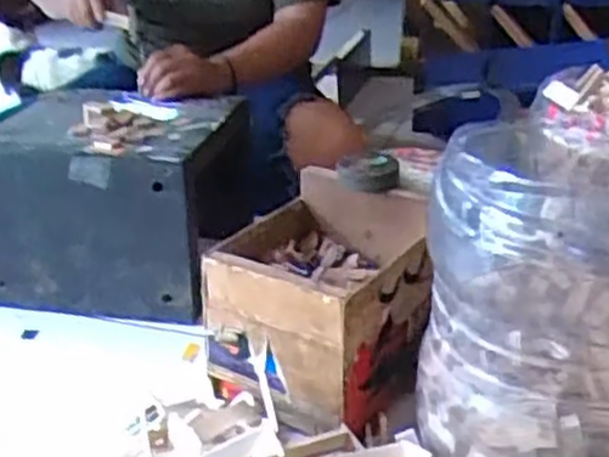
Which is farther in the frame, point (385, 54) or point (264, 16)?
point (385, 54)

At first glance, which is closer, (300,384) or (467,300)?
(467,300)

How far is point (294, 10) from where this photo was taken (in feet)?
3.79

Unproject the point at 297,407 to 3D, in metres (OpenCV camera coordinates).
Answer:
(-0.007, 0.163, 0.785)

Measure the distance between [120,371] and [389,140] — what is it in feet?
2.68

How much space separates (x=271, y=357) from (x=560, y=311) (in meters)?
0.26

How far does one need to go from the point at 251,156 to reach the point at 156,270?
0.23 metres

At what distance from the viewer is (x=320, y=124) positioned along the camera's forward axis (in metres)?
1.20

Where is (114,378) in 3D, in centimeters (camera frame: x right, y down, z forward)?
(-20.0, 15.8, 90.8)

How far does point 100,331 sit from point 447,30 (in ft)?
3.18

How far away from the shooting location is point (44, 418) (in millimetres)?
848

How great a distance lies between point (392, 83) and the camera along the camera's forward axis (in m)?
1.73

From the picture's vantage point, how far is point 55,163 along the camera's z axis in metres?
0.92

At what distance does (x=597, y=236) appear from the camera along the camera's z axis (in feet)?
2.61

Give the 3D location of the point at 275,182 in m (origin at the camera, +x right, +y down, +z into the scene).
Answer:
(-0.039, -0.061, 1.156)

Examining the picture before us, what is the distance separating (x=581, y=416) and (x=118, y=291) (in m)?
0.54

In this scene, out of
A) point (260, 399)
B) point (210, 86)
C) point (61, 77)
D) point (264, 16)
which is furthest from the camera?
point (61, 77)

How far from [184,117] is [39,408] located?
371 mm

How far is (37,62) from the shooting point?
1.65 meters

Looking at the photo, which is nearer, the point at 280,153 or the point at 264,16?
the point at 280,153

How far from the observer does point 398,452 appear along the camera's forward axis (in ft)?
2.39

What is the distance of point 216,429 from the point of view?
2.420 feet

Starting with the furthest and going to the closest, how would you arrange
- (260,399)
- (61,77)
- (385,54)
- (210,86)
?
1. (385,54)
2. (61,77)
3. (210,86)
4. (260,399)
